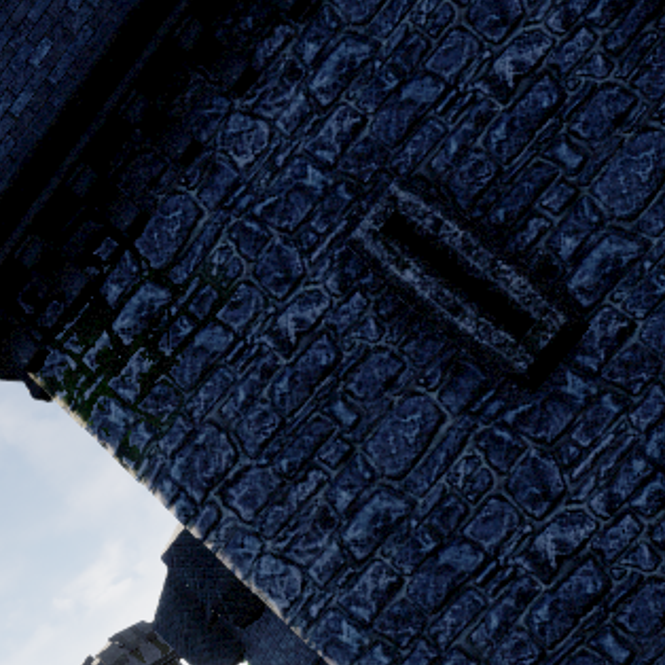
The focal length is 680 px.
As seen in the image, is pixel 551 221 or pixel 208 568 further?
pixel 208 568

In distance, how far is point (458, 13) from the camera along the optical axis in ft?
24.4

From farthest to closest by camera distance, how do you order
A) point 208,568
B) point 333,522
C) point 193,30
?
point 208,568
point 193,30
point 333,522

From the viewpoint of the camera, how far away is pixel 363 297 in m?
7.34

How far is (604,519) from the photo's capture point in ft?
20.6

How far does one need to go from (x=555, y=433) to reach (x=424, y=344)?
163cm

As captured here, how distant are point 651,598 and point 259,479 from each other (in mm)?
4213

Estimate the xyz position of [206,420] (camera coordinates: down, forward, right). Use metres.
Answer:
(1.02, 7.70, -1.37)

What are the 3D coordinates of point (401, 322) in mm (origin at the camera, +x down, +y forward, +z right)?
(-70, 7176, 758)

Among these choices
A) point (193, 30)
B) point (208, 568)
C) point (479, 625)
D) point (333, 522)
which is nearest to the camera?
point (479, 625)

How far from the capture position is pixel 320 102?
7783 mm

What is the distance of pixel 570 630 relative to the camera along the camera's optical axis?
6.23 meters

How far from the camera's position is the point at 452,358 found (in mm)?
6959

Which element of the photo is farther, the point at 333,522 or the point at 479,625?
the point at 333,522

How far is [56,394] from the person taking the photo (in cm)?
848

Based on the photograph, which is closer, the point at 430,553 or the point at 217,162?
the point at 430,553

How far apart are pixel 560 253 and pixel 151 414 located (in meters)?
4.82

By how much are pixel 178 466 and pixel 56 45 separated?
4876 mm

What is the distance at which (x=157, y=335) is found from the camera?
802 cm

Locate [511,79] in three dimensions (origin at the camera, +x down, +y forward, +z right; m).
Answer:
(-2.58, 7.17, 1.89)

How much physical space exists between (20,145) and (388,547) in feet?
19.9

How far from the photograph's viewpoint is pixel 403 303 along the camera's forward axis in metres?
7.20

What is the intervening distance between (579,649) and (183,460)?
184 inches
